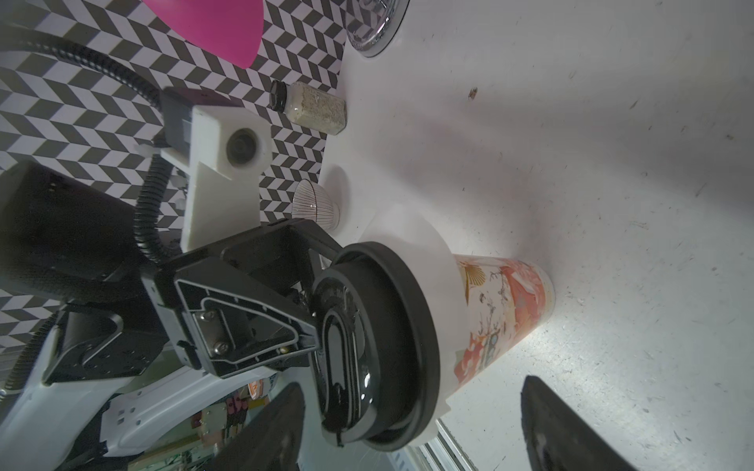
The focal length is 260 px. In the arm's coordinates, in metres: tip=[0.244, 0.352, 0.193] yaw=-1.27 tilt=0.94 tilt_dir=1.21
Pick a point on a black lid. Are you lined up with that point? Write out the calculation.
Black lid: at (391, 325)
Where the gripper would land if it went straight down: (401, 391)
Error right in the image ≈ -0.002 m
Error up in the image ≈ 0.023 m
Image right, in the arm's axes = (cos(yaw), sin(yaw)) = (cos(-1.27), sin(-1.27)) = (0.296, -0.955)
Image up, in the arm's axes = (-sin(yaw), cos(yaw)) = (0.955, 0.296)
Move = error right * image right + error up * image up = -0.002 * (0.296, -0.955) + 0.023 * (0.955, 0.296) = (0.021, 0.009) m
New position = tip + move = (0.244, 0.352) + (0.021, 0.009) = (0.265, 0.361) m
Length of the move = sqrt(0.021^2 + 0.009^2) = 0.023 m
Lined up (within 0.02 m)? 0.023 >= 0.02, so no
